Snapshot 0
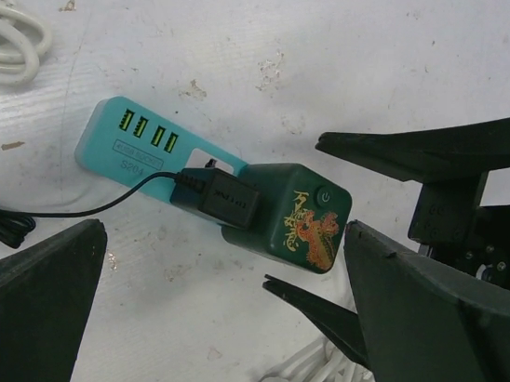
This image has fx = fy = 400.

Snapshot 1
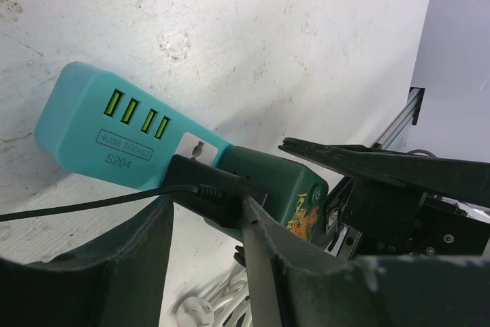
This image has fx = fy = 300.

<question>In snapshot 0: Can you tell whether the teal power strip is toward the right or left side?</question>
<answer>left</answer>
